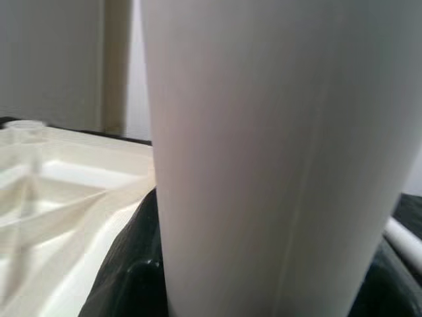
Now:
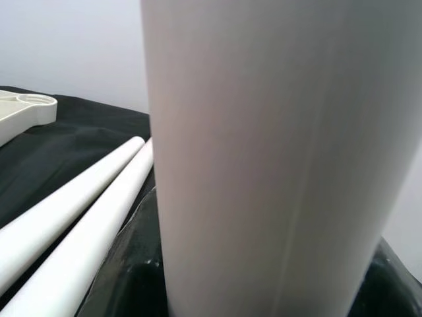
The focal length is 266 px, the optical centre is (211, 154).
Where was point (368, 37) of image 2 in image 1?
out of view
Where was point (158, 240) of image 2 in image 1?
on the gripper
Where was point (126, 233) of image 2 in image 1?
on the gripper
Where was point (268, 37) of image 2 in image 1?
out of view
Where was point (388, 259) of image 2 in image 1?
on the gripper
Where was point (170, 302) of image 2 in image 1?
on the gripper
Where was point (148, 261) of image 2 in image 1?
on the gripper
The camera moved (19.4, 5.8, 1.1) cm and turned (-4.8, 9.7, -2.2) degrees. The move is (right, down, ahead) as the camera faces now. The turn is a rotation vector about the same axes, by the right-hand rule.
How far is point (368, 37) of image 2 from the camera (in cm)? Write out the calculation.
In image 1: out of view, so can't triangulate
Depth by eye ~ 3.8 cm
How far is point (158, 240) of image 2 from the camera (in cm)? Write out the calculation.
In image 1: it moves with the camera, so can't triangulate
Depth by eye ~ 6.1 cm
